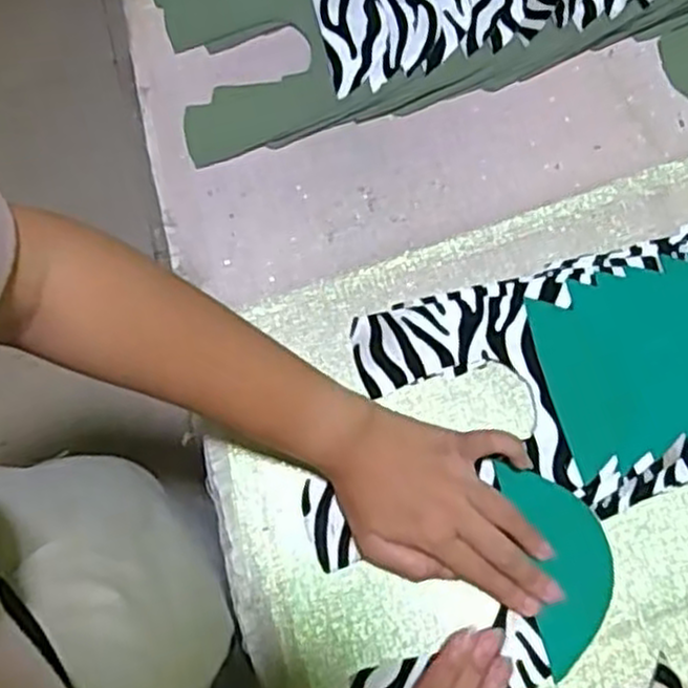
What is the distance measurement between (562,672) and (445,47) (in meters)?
0.417

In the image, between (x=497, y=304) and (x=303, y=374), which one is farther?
(x=497, y=304)

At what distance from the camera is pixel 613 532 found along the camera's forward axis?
47.2 centimetres

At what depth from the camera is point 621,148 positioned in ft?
1.759

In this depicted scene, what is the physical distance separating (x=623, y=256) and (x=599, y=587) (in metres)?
0.203

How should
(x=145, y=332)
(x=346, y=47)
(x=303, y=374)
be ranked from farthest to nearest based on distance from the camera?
(x=346, y=47), (x=303, y=374), (x=145, y=332)

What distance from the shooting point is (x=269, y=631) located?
48.7 cm

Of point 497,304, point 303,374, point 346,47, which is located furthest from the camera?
point 346,47

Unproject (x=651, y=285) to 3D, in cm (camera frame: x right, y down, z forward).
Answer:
(20.0, -3.8, 49.3)

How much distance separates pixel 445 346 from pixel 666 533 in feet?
0.562

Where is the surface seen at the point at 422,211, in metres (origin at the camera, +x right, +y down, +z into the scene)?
(0.055, -0.094, 0.538)

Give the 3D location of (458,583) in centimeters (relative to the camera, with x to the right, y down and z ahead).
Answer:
(6.8, 13.5, 47.4)

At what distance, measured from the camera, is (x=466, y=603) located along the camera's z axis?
0.470 meters

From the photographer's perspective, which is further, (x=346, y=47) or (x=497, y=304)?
(x=346, y=47)

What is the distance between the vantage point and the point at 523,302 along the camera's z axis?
0.502 meters

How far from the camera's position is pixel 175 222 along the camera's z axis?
552 mm

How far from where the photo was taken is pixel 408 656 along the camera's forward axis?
0.469 meters

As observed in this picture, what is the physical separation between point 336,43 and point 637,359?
12.32 inches

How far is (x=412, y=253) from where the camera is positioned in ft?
1.742

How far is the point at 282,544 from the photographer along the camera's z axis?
0.496 m

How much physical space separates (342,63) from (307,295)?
0.179 metres

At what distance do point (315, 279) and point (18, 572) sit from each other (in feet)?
0.822

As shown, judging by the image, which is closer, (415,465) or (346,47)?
(415,465)
